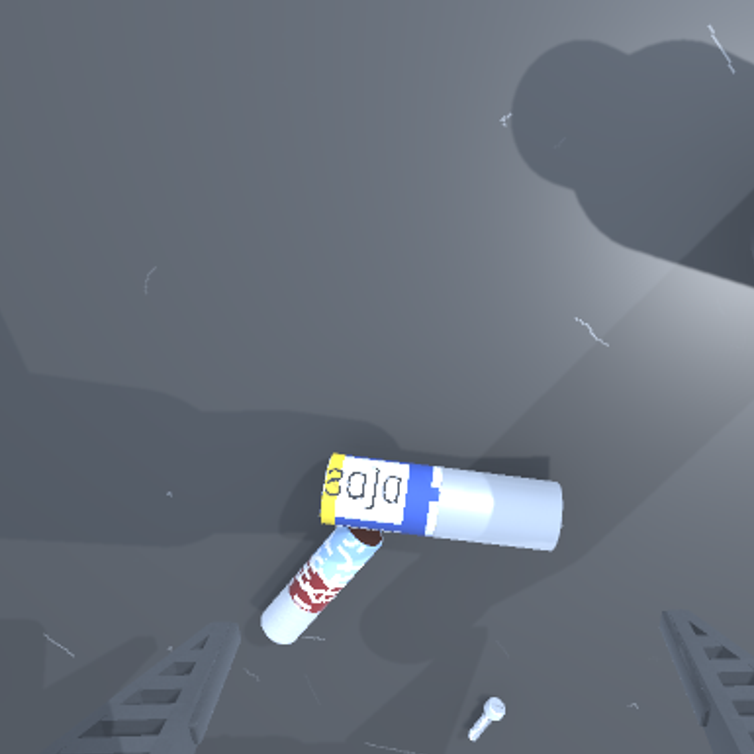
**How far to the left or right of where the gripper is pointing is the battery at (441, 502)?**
left 3mm

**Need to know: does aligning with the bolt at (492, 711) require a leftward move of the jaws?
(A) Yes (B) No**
(B)

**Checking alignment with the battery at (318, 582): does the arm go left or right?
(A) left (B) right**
(A)

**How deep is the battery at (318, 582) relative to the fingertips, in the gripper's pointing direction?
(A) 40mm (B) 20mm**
(A)

